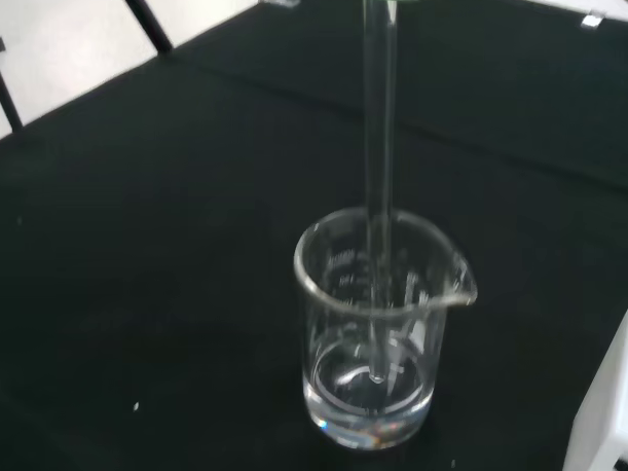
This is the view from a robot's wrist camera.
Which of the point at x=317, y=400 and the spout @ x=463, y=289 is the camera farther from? the point at x=317, y=400
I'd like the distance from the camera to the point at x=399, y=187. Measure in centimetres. 45.8 centimetres
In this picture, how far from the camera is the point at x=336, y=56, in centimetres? 62.5 centimetres
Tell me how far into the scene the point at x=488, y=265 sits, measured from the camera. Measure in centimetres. 39.5 centimetres
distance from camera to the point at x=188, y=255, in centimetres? 40.3 centimetres
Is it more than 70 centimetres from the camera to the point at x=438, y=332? no
